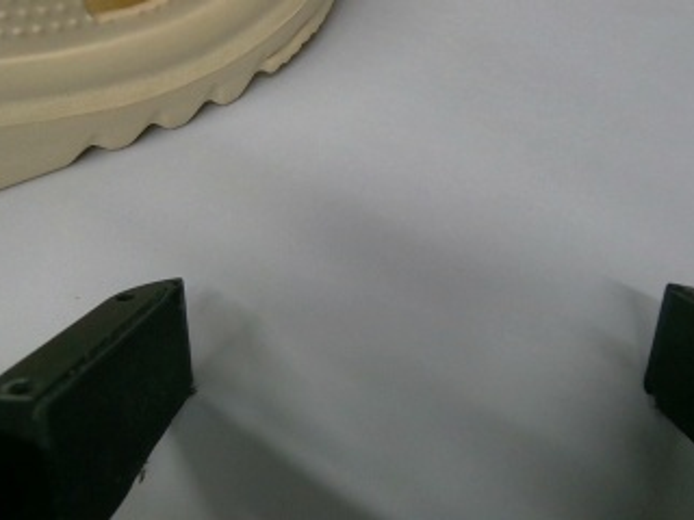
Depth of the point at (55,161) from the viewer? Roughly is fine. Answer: Around 5 in.
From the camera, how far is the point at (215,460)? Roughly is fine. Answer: Around 4 in.
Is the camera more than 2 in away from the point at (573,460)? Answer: Yes.
